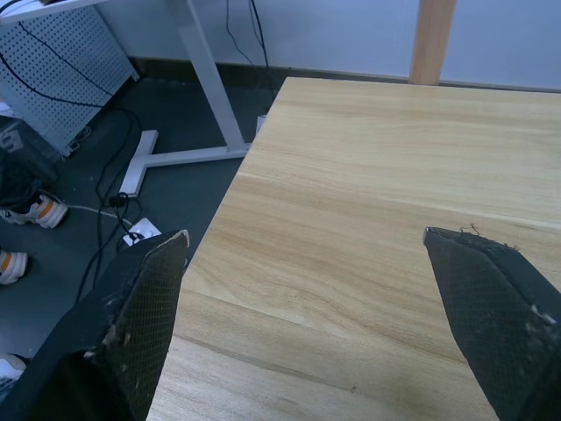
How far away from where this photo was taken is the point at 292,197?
221mm

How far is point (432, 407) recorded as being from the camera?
141mm

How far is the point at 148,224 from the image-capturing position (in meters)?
1.080

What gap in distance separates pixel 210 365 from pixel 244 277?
50mm

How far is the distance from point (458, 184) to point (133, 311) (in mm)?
190

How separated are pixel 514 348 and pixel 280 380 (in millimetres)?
123

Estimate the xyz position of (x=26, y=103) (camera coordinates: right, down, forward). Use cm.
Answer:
(-84.2, -34.8, 114.3)

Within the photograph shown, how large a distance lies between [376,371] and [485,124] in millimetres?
166

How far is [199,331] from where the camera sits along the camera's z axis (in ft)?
0.616

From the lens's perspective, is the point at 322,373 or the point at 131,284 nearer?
the point at 131,284

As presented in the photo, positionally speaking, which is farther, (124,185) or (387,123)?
(124,185)

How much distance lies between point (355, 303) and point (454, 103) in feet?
0.501

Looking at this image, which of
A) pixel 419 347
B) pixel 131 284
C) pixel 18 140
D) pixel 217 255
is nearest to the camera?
pixel 131 284

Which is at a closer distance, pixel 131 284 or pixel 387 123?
pixel 131 284

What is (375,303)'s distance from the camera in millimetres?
172

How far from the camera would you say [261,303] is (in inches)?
7.39

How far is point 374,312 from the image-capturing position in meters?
0.169

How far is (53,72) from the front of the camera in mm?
1194

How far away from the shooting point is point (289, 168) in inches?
9.23

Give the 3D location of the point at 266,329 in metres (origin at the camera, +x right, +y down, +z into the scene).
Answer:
(-0.006, 0.064, 0.179)

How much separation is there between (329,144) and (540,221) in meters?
0.129

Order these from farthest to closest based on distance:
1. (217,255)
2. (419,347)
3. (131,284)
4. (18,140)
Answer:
1. (18,140)
2. (217,255)
3. (419,347)
4. (131,284)

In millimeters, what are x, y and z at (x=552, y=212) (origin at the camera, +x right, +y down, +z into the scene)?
(144, 3, 175)
